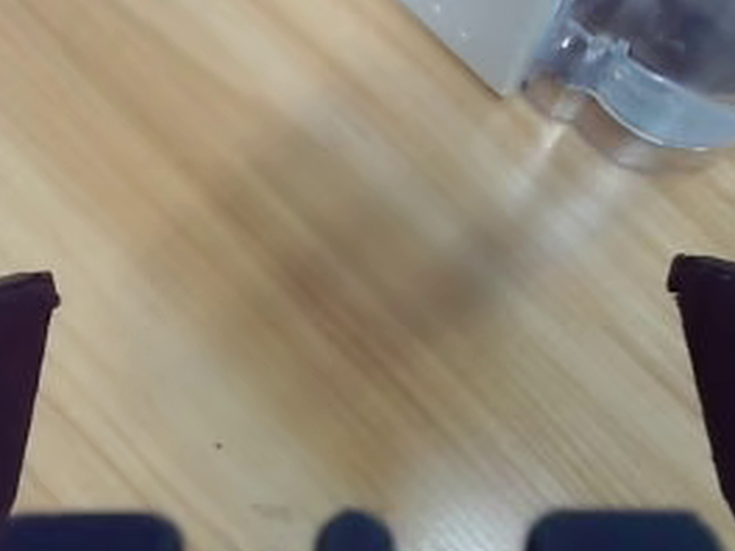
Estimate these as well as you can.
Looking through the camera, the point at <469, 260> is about 0.282 metres away.
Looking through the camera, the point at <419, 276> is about 0.281 metres away.
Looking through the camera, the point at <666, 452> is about 0.270 metres away.
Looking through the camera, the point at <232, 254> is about 0.283 metres away.
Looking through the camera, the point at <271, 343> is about 0.277 metres away.
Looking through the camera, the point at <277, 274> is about 0.282 metres away.
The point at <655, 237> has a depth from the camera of 0.283 metres.
